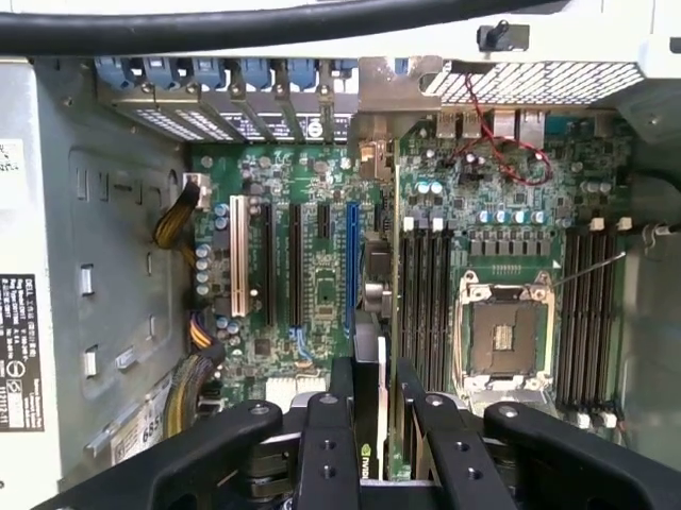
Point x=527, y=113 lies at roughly 27.0 cm from the camera.
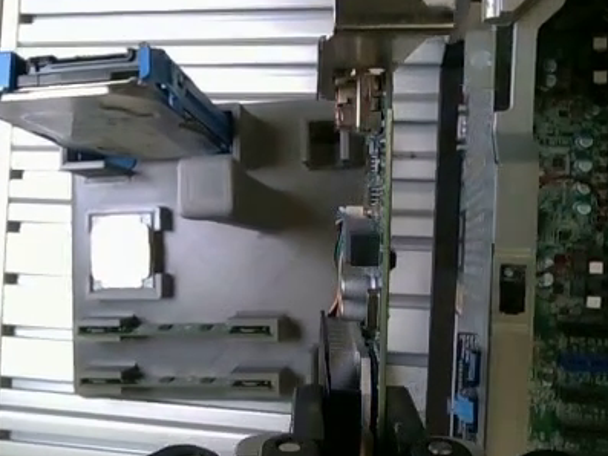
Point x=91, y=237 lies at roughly 42.8 cm from the camera.
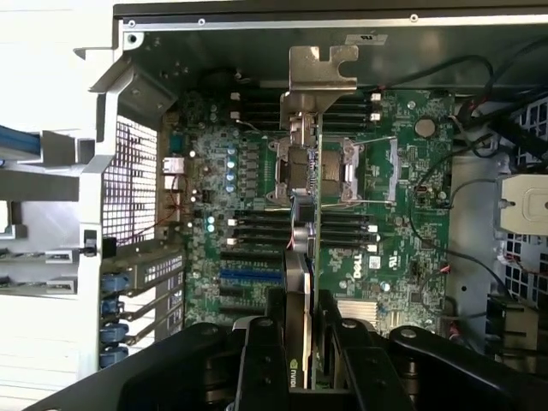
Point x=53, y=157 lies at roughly 39.0 cm from the camera.
